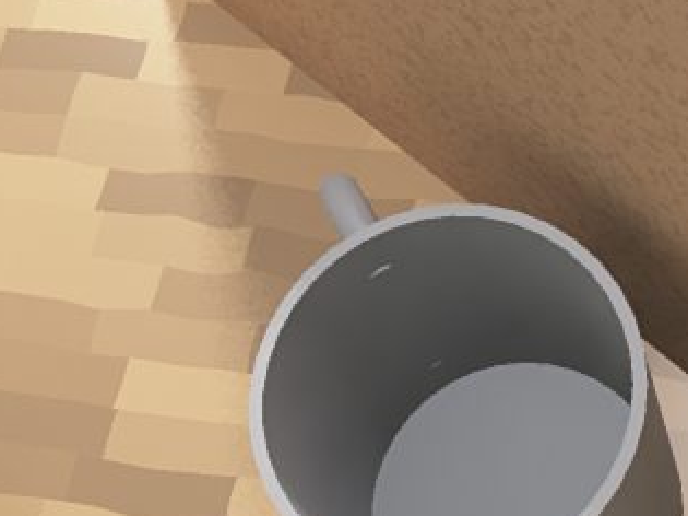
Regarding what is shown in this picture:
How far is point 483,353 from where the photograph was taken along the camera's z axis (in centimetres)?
45.9

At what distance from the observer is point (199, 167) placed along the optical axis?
1.716ft

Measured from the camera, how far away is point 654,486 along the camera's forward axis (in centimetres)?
38.0

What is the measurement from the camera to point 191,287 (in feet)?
1.666

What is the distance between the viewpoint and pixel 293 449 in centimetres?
39.3

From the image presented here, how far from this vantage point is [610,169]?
14.13 inches

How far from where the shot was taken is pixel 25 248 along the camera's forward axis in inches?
20.77
